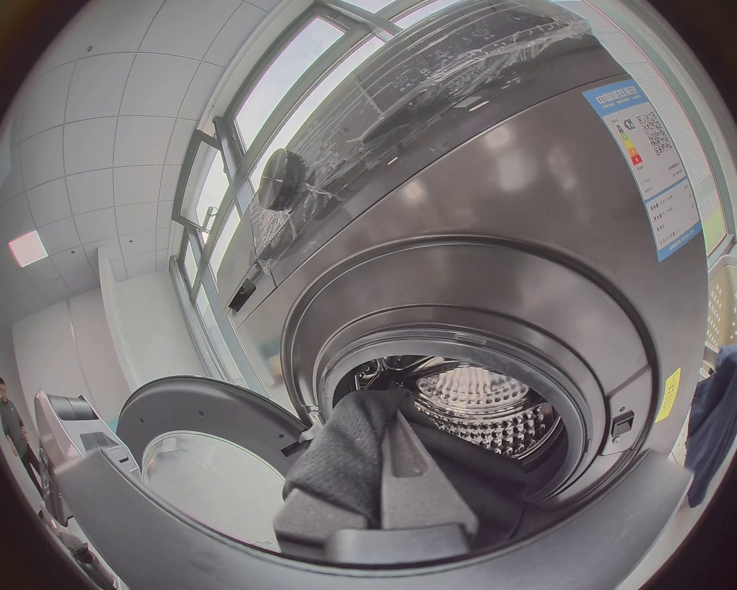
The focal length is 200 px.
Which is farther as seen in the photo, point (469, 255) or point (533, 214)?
point (469, 255)

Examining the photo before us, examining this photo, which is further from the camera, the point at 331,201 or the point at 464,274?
the point at 331,201

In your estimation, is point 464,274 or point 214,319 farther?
point 214,319

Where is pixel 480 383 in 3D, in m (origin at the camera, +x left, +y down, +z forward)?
(-0.270, 0.216, 0.423)

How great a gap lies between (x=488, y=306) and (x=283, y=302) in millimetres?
206

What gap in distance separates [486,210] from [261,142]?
1.764 meters

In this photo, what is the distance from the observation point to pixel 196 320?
2.575 metres

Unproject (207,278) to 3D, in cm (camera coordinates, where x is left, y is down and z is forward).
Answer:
(207.8, -21.0, 213.2)

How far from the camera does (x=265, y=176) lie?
0.543ft

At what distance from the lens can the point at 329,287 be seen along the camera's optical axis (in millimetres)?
185

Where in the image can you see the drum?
[475,408]

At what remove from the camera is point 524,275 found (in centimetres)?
10.2

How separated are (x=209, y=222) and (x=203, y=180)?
0.543 meters

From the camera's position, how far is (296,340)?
242 mm

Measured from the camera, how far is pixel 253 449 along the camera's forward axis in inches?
8.89

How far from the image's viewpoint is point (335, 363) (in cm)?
21.0

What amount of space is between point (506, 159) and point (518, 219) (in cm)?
3.5

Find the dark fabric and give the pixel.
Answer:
(337, 461)

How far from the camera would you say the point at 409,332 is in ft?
0.507
